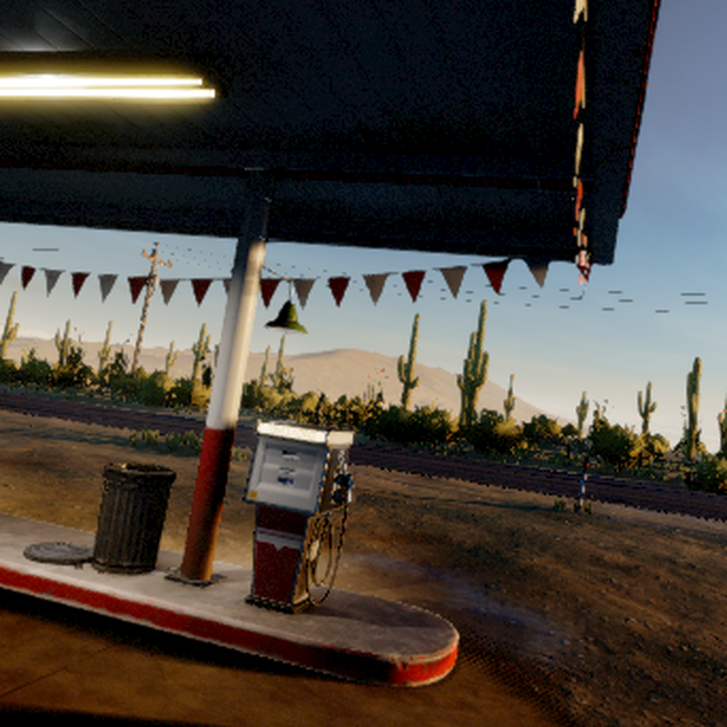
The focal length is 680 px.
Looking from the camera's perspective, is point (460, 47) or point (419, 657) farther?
point (419, 657)

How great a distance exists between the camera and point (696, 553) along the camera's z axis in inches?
417

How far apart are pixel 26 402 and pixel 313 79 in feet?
78.9

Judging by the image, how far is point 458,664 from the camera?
5.83 meters

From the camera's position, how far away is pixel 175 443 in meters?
16.1

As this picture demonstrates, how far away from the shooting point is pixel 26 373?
36.8 meters

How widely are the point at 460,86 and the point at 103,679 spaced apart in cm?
467

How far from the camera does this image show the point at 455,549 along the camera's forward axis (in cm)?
960

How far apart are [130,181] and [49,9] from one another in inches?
160

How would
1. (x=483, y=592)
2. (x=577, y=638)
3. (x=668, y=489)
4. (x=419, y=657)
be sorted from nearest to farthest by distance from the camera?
1. (x=419, y=657)
2. (x=577, y=638)
3. (x=483, y=592)
4. (x=668, y=489)

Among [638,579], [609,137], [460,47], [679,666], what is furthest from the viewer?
[638,579]

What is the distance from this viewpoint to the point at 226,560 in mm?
8077

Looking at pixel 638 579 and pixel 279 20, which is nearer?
pixel 279 20

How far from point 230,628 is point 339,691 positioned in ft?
3.47

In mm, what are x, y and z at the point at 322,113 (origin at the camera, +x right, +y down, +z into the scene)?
(-335, -2076, 5498)

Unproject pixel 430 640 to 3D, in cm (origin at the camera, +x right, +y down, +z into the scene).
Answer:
(55, 221, 564)

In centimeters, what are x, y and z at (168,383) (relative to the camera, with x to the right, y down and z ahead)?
(-1009, 92, 3623)

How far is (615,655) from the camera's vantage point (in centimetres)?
638

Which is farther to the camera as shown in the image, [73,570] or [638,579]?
[638,579]

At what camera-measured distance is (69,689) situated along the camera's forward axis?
4501 millimetres

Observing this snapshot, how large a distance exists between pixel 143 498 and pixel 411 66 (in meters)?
4.39

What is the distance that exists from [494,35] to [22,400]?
87.3ft

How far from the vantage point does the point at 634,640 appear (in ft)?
22.2
